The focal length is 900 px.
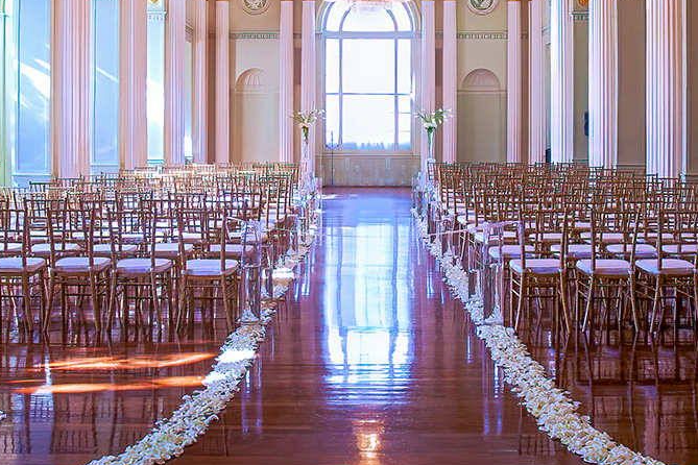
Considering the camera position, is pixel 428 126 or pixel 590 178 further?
pixel 428 126

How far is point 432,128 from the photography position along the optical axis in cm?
2257

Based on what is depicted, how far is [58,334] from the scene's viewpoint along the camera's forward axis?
22.3 feet

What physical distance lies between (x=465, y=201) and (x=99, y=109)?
787 cm

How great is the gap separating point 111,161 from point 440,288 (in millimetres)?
8952

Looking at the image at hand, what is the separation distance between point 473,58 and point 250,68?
6.47 m

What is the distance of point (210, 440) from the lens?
4413 mm

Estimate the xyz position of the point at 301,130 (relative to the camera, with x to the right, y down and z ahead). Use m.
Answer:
(-1.34, -2.88, 24.99)

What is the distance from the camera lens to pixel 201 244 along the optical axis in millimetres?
7257

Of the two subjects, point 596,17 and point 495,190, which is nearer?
point 495,190

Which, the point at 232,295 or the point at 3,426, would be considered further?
the point at 232,295

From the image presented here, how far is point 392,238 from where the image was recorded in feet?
42.6

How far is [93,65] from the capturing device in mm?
15898

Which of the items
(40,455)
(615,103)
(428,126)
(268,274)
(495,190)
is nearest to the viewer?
(40,455)

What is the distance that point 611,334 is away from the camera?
6.65 metres

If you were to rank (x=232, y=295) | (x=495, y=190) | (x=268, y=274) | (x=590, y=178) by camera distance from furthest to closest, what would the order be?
(x=590, y=178), (x=495, y=190), (x=268, y=274), (x=232, y=295)

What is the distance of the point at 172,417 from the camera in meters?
4.69

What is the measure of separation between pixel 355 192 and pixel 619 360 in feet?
60.2

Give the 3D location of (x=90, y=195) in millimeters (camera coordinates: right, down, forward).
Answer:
(-2778, -418, 9721)

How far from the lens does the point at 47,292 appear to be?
7.30m

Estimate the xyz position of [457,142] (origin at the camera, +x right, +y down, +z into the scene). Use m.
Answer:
(3.14, -2.63, 25.70)

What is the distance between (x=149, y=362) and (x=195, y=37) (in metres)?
20.1

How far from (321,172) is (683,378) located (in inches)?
815
